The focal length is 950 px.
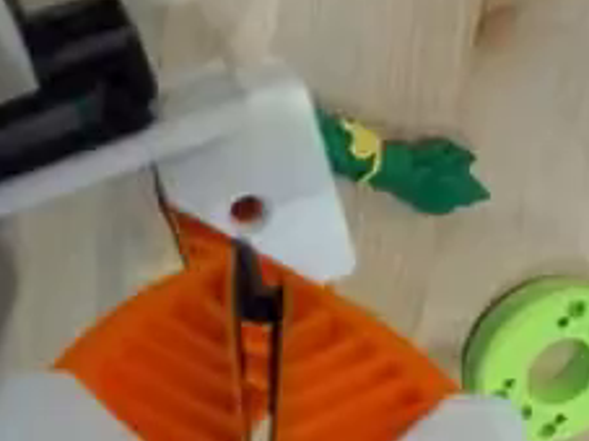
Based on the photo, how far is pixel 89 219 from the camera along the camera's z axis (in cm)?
41.4

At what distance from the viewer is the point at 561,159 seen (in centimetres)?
46.2

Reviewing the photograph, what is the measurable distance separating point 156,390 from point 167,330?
13 mm

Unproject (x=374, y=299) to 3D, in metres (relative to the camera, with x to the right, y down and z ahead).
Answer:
(0.038, 0.039, 0.464)

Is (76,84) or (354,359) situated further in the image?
(76,84)

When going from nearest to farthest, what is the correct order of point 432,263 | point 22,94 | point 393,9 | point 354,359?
point 354,359 < point 22,94 < point 393,9 < point 432,263

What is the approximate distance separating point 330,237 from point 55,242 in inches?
8.19

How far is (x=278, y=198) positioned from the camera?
0.761 ft

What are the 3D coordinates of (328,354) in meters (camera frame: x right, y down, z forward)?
(0.006, 0.025, 0.174)

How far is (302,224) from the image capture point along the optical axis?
23.7cm

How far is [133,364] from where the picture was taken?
0.17 m

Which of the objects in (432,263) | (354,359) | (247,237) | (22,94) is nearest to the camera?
(354,359)

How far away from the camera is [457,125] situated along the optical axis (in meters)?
0.44

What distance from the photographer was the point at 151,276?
1.411ft

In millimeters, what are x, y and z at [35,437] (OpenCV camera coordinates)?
(-41, 34, 145)

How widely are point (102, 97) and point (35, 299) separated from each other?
24.3 centimetres

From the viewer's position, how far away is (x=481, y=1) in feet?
1.39

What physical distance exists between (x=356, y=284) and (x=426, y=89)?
0.10m

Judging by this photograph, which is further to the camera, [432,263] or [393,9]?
[432,263]

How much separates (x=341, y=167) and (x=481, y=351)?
0.13m

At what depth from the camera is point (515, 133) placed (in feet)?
1.48

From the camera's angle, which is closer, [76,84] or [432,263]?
[76,84]
